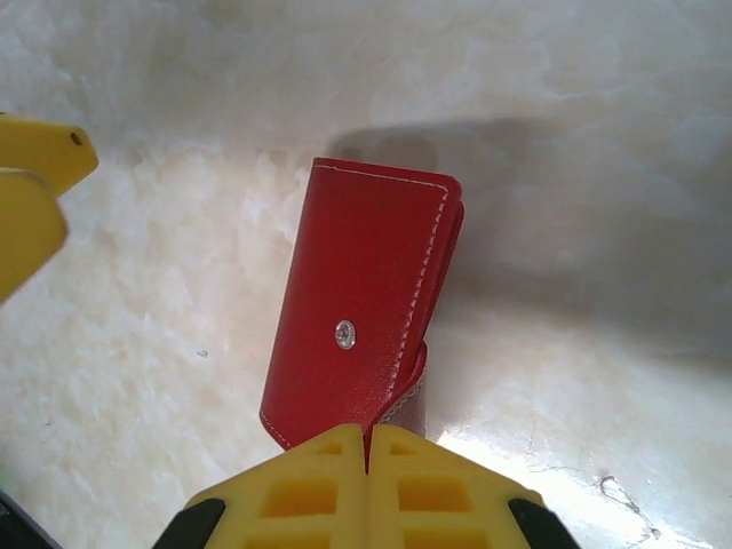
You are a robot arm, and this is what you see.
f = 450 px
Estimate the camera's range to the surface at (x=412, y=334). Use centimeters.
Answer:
12.0
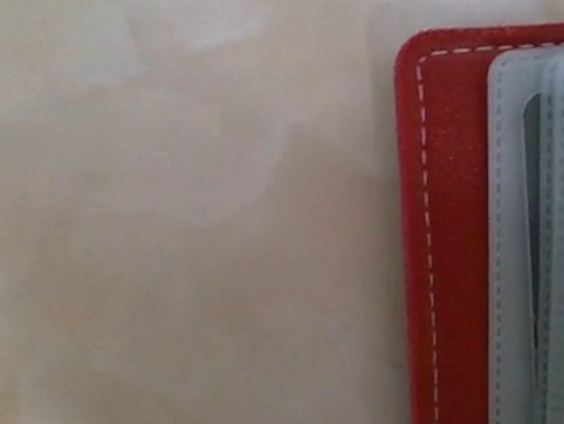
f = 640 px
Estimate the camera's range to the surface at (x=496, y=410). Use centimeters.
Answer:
9.4
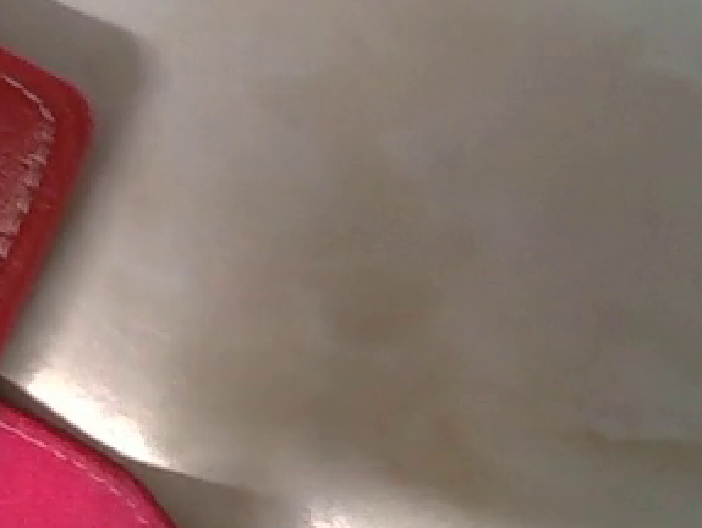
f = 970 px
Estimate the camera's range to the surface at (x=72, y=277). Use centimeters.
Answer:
11.4
